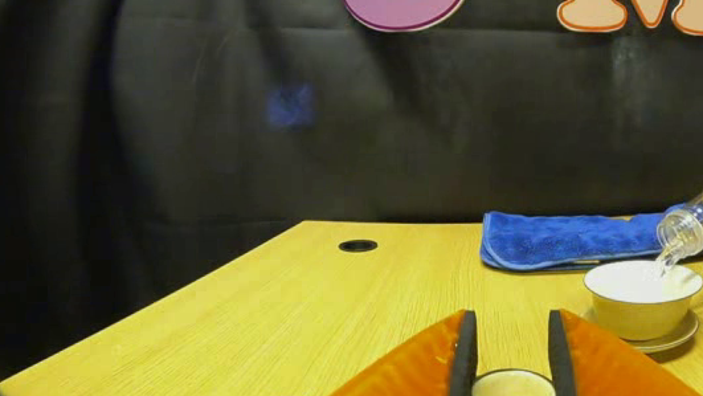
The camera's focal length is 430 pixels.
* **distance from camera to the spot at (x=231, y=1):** 63.4 cm.
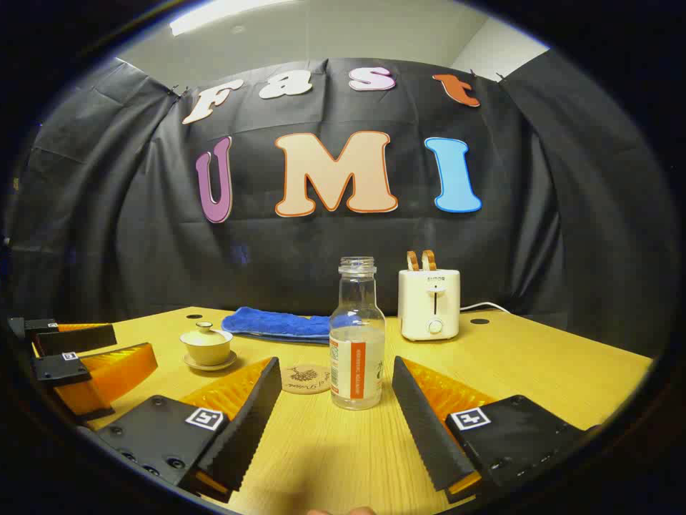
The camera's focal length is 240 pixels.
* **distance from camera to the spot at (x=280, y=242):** 68.0 cm.
